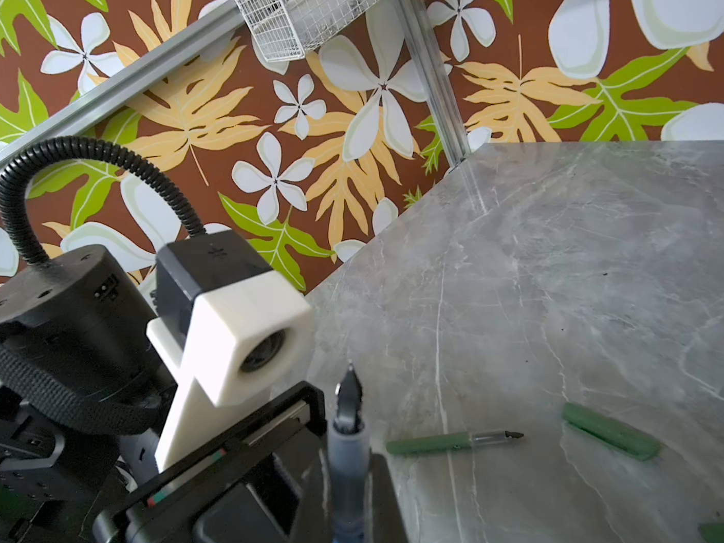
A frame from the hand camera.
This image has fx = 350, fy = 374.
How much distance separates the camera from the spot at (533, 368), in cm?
About 33.3 centimetres.
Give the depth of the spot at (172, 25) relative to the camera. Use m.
About 0.493 metres.
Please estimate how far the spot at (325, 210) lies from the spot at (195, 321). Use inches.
About 23.8 inches.
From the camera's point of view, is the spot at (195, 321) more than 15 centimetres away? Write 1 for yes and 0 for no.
0
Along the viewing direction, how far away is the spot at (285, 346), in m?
About 0.105 metres.
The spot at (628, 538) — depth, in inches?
About 8.8 inches.
